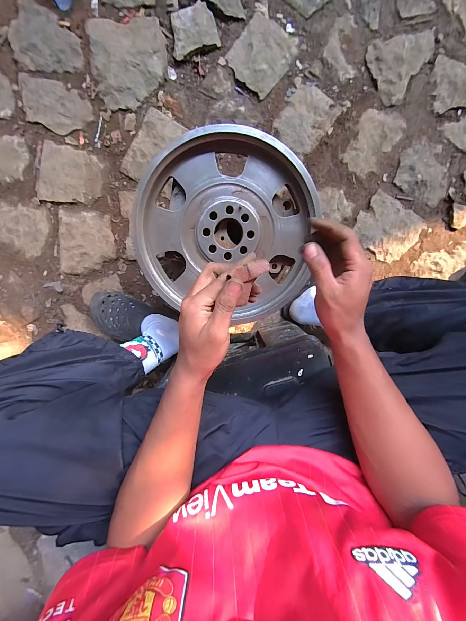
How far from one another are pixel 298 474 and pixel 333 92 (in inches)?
34.79

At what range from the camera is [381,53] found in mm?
663

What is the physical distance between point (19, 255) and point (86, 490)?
0.654m

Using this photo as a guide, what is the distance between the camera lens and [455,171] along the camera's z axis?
0.724 m

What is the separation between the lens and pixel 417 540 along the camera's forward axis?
227mm

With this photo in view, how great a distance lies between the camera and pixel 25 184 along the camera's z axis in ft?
2.186

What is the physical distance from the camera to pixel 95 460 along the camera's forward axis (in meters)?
0.320

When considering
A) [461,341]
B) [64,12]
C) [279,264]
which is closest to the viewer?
[461,341]

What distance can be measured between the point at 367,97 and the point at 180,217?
660 millimetres

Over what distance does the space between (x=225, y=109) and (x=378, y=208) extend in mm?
492

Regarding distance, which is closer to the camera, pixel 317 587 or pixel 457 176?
pixel 317 587

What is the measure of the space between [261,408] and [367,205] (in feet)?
2.080

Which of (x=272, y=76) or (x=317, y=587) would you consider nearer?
(x=317, y=587)

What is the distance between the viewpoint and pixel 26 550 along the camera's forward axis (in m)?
0.751

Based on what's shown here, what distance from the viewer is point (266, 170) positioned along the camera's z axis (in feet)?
1.418

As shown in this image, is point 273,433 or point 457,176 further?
point 457,176

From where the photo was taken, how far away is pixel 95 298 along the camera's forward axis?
64.8cm

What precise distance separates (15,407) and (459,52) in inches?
48.72

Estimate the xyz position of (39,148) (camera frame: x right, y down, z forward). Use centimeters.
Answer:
(-49.4, -41.5, 65.8)

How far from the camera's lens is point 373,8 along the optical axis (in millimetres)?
656

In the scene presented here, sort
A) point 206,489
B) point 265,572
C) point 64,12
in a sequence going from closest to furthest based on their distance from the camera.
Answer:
point 265,572 < point 206,489 < point 64,12

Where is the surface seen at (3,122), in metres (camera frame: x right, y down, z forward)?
(-0.579, -0.475, 0.648)

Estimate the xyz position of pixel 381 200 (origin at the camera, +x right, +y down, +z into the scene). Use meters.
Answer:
(0.414, -0.307, 0.717)
